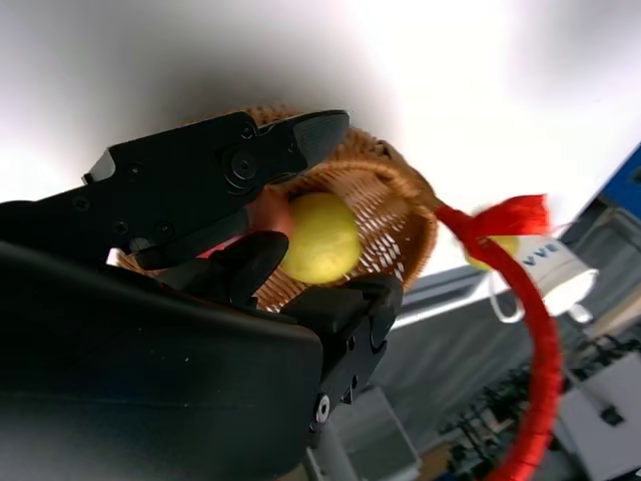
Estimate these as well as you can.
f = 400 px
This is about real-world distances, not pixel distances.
**Question:** I want to know how far the spot at (418,341) is from the spot at (360,417).
**Answer:** roughly 91.0 cm

**Question:** How long would a straight line from the spot at (612,195) to the spot at (476,188) be?
**Answer:** roughly 86.7 cm

**Question:** What's the depth to the spot at (360,417)?
**Answer:** roughly 297.6 cm

**Question:** Camera-wise, the spot at (242,84) or the spot at (477,171), which is closer?
**Answer:** the spot at (242,84)

**Question:** Checking: how far is the spot at (612,195) from my camera right now?
**Answer:** roughly 101.2 cm

**Question:** Estimate the real-world distance between the spot at (477,171) and the spot at (242,84).
**Answer:** roughly 24.4 cm

